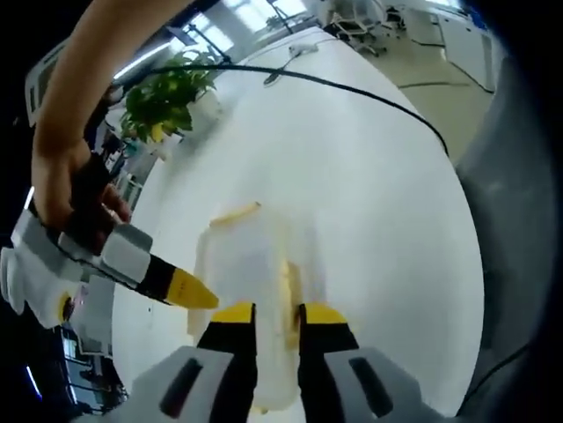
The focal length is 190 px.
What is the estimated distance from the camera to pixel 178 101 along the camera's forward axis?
0.410 metres

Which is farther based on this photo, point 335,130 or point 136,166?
point 136,166

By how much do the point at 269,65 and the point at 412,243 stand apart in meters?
0.882

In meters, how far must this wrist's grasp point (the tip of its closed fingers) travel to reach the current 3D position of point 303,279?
0.074

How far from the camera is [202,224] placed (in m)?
0.332

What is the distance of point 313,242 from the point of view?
203 millimetres

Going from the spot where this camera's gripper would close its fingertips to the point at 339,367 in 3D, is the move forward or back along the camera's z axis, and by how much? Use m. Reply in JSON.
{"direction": "back", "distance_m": 0.076}

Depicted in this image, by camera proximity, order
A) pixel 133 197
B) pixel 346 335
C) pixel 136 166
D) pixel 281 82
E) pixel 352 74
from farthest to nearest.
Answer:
pixel 133 197 → pixel 136 166 → pixel 281 82 → pixel 352 74 → pixel 346 335

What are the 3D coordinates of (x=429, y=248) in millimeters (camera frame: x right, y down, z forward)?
(143, 28, 131)

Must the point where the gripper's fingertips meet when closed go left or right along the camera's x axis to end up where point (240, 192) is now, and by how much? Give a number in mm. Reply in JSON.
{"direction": "left", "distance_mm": 62}

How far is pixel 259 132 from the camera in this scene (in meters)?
0.363

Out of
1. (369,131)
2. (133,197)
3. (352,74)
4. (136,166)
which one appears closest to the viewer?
(369,131)

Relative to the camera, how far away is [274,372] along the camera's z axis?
15.3cm

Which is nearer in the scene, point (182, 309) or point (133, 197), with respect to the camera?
point (182, 309)

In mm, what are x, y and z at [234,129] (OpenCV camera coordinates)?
(-117, -233, 440)

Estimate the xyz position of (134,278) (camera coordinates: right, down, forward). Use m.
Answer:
(-0.084, 0.034, 0.079)

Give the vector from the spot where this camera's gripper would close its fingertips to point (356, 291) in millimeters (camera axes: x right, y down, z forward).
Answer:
(77, 18, 32)

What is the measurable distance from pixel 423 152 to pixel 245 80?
82.4 centimetres

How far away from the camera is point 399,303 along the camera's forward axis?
0.128m

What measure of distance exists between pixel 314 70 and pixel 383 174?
0.419 meters

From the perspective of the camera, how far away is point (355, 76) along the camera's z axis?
295 millimetres

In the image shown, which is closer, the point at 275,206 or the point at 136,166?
the point at 275,206

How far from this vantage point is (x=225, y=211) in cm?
31.1

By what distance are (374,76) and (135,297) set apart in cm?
87.4

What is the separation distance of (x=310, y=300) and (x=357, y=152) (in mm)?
190

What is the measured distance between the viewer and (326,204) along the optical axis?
0.213m

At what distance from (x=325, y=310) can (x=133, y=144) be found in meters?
3.968
